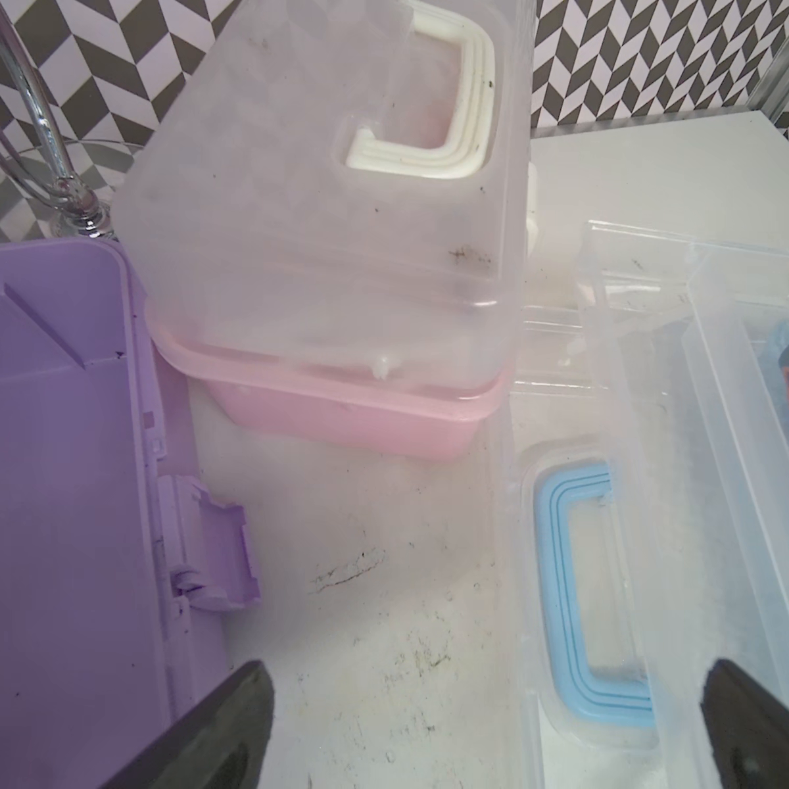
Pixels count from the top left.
How far ahead along the tool axis is the white handle at (455, 160) from the TCP? [cm] Use a full sentence.
=> Counting only the direction the gripper points, the white handle at (455, 160) is ahead of the jaw tips by 13.5 cm.
Is the white handle at (455, 160) within 4 cm of the gripper's line of approach?
=> No
Determine the axial distance between the fingertips and the lid at (323, 195). [cm] Use a full sentence.
=> The approach-axis offset between the TCP and the lid at (323, 195) is 11.0 cm.
In image terms, is the lid at (323, 195) left of the end effector?
=> Yes
Looking at the wrist camera feed, what's the up/down separation between the lid at (323, 195) and the gripper's pointing line? [cm] Use a full sentence.
=> In gripper coordinates, the vertical delta from the gripper's pointing axis to the lid at (323, 195) is 8.2 cm up.
